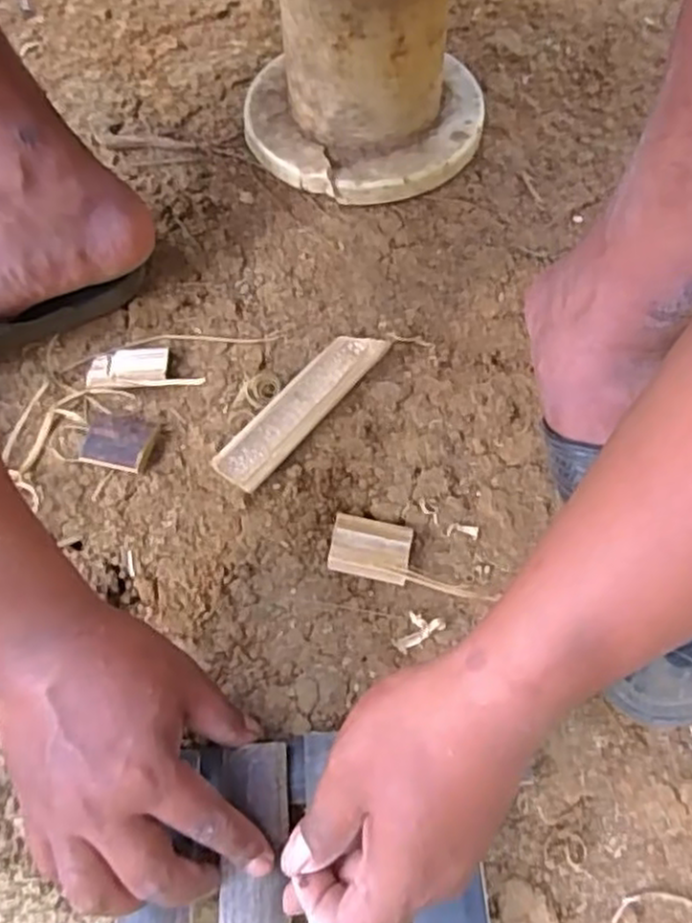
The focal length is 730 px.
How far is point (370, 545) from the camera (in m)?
0.448
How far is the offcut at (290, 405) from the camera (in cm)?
50.5
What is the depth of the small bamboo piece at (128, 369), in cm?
52.3
